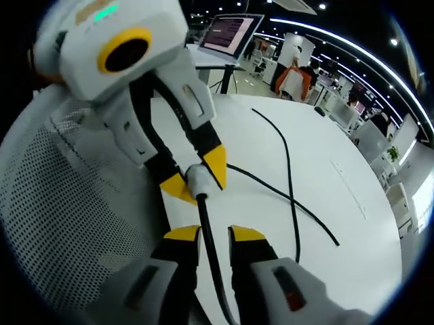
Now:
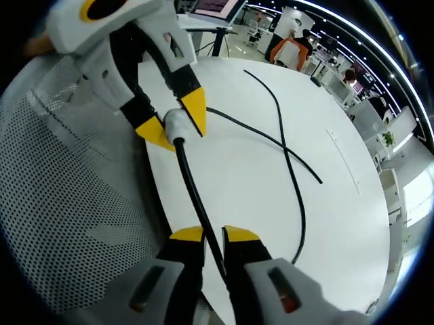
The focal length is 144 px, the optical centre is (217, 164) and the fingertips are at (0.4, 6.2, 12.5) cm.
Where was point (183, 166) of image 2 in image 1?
[204, 221]
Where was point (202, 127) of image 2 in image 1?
[223, 182]
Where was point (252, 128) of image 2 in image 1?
[262, 181]
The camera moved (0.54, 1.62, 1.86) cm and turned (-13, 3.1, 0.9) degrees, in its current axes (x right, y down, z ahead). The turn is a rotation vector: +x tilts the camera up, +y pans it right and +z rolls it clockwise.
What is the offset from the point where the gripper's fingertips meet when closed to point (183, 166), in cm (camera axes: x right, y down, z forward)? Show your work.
Same point in image 1: (204, 221)
Lens distortion: too large to triangulate
Estimated depth ≈ 9.6 cm
Right of the camera = (x - centre x) · depth / focal length = (183 - 217) · 9.6 / 144 = -2.3 cm
Down from the camera = (y - centre y) · depth / focal length = (166 - 164) · 9.6 / 144 = 0.1 cm
Offset = (right, down, depth) - fingertips = (-2.3, 0.1, 9.6) - (0.4, 6.2, 12.5) = (-2.7, -6.1, -2.9) cm
If I closed now, would that point be between the fingertips? no
